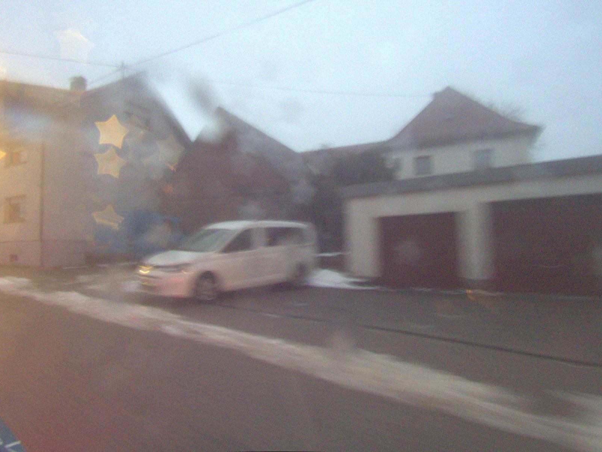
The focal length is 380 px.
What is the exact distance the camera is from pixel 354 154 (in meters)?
15.9

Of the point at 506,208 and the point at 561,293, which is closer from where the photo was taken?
the point at 561,293

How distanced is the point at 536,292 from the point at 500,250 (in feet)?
3.72

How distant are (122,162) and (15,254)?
6.60 metres

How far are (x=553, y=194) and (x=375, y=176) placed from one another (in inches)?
269

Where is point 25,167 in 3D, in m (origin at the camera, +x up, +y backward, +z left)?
(2.68, -16.97, 12.97)

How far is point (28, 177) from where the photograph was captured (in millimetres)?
16763

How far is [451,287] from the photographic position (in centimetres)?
976

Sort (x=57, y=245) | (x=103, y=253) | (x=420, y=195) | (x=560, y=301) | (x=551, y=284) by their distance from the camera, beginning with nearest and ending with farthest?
1. (x=560, y=301)
2. (x=551, y=284)
3. (x=420, y=195)
4. (x=103, y=253)
5. (x=57, y=245)

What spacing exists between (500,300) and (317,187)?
314 inches

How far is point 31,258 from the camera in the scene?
16.5 meters

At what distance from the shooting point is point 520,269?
8.96 meters

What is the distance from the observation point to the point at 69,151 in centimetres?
1710

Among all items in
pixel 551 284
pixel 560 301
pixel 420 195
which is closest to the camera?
pixel 560 301

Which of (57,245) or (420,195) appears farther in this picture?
(57,245)

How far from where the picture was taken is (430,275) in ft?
33.1

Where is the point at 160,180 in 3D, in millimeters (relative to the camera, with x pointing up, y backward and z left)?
(2604, -21568, 8250)

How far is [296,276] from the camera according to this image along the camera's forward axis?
9890 millimetres

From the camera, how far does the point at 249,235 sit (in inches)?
348

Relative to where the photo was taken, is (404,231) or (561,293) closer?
(561,293)

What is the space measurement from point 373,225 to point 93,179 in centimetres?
1468

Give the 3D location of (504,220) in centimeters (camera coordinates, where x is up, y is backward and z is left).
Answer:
(13, -919, -480)

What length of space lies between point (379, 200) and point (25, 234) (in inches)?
634
